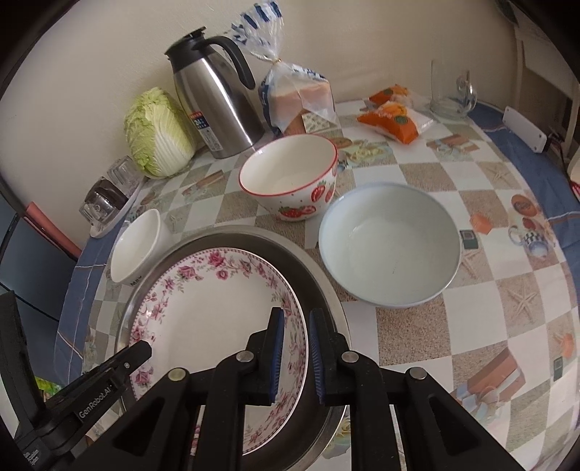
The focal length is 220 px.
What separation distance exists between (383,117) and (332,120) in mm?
97

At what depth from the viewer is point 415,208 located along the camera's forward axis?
0.579ft

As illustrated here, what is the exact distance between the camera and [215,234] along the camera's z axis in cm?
20.7

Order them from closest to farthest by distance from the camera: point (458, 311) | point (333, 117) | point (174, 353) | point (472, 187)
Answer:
point (458, 311)
point (174, 353)
point (472, 187)
point (333, 117)

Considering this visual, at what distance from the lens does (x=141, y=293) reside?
0.652ft

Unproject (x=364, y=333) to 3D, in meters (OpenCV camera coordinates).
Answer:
(0.061, 0.068, 0.178)

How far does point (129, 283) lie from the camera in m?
0.234

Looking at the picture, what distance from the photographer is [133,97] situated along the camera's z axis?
1.195ft

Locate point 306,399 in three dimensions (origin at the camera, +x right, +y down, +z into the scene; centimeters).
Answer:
(0.8, 9.1, 12.0)

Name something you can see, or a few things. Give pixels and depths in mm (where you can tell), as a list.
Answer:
- pale blue bowl (392, 250): 188 mm
- white square MAX bowl (136, 246): 296 mm
- steel tray (315, 290): 151 mm
- strawberry bowl (290, 174): 298 mm
- glass mug (450, 91)
- floral-rimmed white plate (218, 301): 199 mm

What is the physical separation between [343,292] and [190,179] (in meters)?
0.387

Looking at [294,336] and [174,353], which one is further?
[174,353]

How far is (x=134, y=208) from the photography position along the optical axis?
0.442 m

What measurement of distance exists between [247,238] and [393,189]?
14.0 cm

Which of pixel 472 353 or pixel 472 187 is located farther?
pixel 472 187

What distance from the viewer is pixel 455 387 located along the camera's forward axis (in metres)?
0.124

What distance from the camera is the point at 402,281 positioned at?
0.175m

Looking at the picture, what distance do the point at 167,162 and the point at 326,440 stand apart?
1.704ft
